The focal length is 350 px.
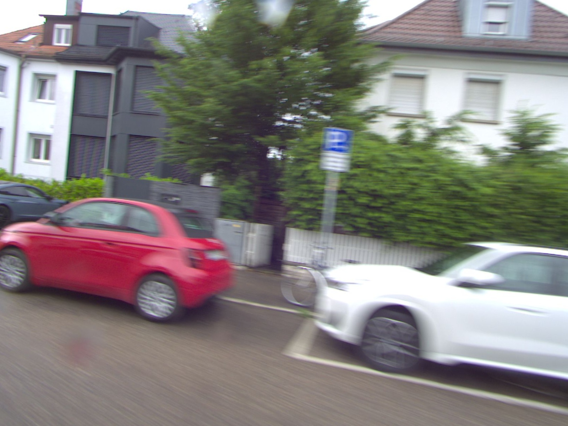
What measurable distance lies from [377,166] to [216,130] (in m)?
4.32

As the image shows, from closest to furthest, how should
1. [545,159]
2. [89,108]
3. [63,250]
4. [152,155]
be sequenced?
[63,250] < [545,159] < [152,155] < [89,108]

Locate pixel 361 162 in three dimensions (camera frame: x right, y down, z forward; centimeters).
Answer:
(177, -110, 799)

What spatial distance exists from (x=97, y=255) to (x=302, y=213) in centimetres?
465

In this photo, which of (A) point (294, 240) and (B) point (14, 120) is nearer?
(A) point (294, 240)

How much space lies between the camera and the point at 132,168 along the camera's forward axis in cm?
1648

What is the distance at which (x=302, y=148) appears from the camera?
328 inches

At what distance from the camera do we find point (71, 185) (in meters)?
14.9

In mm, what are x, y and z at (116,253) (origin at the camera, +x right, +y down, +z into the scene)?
(-2227, 518, 4682)

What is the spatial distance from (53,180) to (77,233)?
41.2 feet

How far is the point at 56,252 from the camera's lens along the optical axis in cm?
488

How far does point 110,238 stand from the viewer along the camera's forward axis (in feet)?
15.6

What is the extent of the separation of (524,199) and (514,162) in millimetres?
1544

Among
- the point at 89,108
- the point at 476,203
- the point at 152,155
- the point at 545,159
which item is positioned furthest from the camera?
the point at 89,108

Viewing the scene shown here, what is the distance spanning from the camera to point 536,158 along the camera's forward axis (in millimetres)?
8450

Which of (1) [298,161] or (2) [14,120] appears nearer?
(1) [298,161]

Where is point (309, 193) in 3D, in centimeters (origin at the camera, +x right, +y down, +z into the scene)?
(60, -44, 825)

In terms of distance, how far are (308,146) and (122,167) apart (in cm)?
1134

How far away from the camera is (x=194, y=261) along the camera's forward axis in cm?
463

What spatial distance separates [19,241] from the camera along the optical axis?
5024mm

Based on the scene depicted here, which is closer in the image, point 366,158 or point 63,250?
point 63,250

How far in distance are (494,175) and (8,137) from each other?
2224 centimetres

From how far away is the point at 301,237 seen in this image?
861 cm
